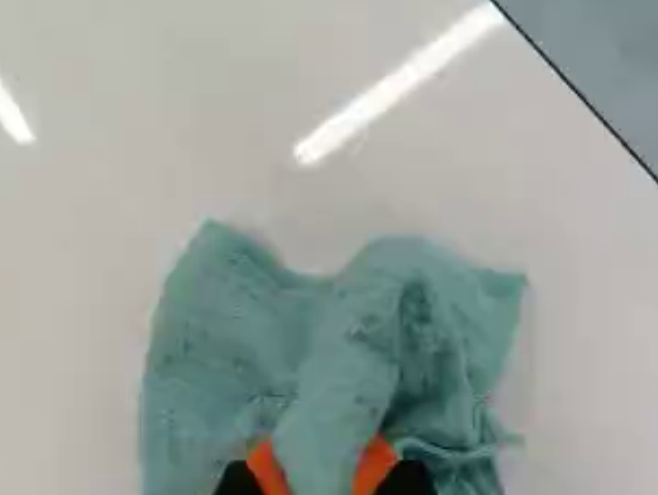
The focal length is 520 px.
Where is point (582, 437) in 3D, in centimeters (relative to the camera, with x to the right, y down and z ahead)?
(10.2, 7.6, 20.1)

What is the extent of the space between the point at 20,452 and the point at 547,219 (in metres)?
0.25

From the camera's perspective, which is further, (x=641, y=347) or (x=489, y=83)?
(x=489, y=83)

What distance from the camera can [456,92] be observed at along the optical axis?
0.25m

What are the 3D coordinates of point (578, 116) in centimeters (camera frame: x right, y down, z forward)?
(10.6, -5.4, 24.1)

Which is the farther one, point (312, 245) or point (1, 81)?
point (1, 81)

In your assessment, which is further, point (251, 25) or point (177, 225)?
point (251, 25)

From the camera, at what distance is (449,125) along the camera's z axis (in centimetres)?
24.3

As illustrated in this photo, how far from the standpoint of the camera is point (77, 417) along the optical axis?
0.21 metres

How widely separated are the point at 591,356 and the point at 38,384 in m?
0.23

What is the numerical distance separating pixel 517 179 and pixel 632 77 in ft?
3.49

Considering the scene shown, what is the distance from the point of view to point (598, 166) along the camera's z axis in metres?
0.23

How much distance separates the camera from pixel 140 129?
9.85 inches

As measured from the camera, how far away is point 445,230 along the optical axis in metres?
0.23

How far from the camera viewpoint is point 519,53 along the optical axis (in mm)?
251

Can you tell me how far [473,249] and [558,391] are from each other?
0.07 metres

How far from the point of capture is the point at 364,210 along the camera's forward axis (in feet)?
0.77
